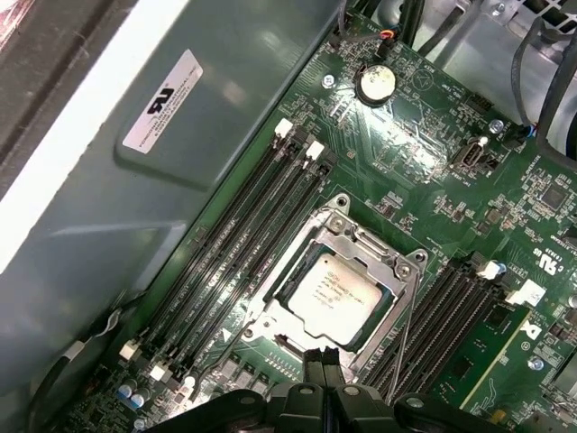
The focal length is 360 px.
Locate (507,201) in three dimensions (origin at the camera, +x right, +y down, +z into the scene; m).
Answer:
(0.129, -0.013, 0.207)

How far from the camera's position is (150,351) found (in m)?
0.196

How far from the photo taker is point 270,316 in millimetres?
203

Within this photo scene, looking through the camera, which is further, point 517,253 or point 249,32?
point 517,253

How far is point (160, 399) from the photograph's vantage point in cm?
21.0

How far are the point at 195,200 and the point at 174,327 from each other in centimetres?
7.7

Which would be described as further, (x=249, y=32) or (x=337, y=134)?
(x=337, y=134)

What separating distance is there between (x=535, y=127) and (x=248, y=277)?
174 mm

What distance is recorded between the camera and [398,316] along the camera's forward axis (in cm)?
20.7

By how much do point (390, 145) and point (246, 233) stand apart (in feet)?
0.321

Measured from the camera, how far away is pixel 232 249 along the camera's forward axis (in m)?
0.208

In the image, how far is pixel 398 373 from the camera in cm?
20.4

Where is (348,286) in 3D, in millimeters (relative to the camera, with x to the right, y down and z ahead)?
(35, 35, 201)

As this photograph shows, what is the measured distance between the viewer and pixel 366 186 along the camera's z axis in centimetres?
20.7

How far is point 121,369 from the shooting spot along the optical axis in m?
0.211

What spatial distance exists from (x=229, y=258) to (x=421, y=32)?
0.184 metres

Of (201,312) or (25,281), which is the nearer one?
(25,281)
